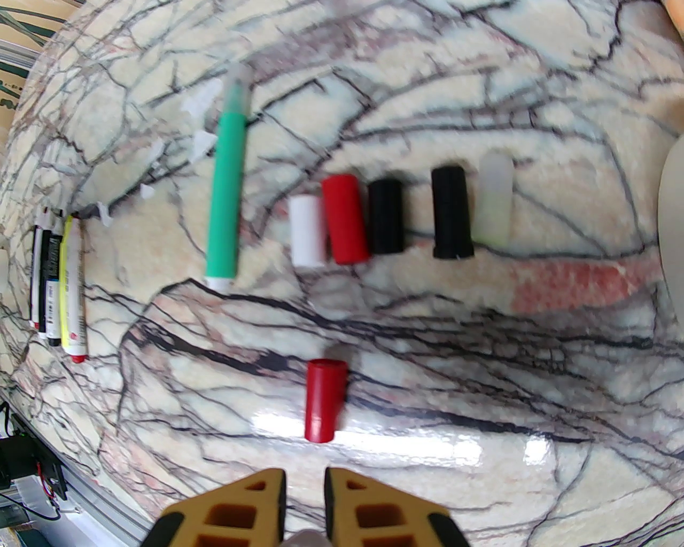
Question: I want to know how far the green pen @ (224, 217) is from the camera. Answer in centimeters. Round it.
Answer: 18 cm or so.

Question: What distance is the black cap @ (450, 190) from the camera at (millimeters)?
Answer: Its depth is about 132 mm.

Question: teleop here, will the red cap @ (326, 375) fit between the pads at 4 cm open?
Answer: yes

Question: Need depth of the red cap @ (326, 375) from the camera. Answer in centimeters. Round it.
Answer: Depth: 15 cm.

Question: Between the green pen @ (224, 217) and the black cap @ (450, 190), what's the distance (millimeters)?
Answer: Around 111 mm.

